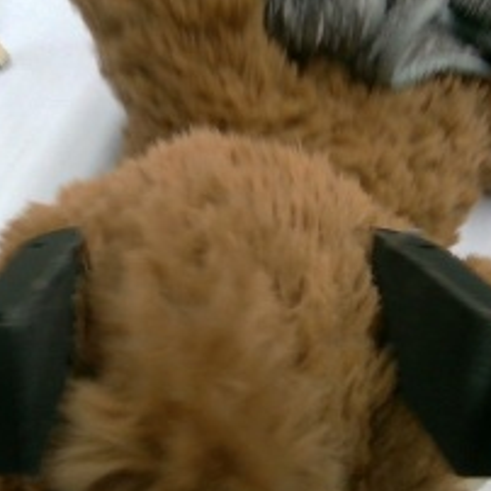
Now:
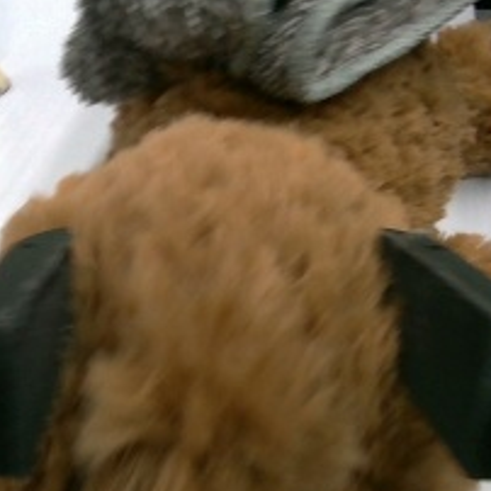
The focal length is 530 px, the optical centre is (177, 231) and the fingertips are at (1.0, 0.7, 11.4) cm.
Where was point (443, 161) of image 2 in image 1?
[459, 187]
